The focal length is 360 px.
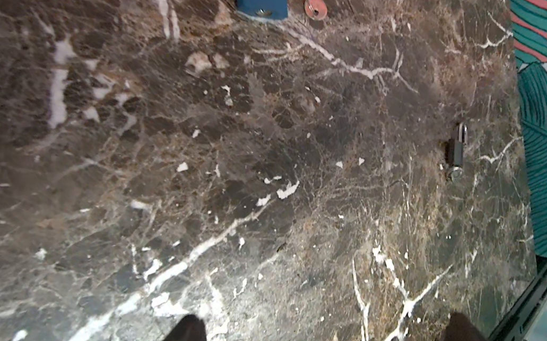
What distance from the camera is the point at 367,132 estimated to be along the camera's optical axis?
12.55 inches

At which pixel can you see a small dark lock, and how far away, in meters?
[456, 150], 0.402 meters

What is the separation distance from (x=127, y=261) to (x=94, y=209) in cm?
3.0

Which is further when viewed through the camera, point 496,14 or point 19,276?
point 496,14

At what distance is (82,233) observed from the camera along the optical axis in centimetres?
18.9

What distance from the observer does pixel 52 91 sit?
0.179 meters

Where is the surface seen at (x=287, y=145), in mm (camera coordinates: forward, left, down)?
(262, -11, -18)

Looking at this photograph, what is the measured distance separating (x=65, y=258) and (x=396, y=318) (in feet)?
0.917

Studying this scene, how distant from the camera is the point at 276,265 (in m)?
0.258

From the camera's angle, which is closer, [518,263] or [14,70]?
[14,70]

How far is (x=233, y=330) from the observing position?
0.239 m

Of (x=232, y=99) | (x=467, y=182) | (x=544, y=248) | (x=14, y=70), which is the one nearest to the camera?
(x=14, y=70)

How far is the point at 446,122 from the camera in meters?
0.411

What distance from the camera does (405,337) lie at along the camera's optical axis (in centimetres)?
35.3

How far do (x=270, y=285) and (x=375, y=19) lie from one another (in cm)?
24.3

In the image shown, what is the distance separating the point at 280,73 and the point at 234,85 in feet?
0.135

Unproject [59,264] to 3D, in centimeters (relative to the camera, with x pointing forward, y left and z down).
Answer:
(18.4, 9.5, 3.8)

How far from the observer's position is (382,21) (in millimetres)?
333
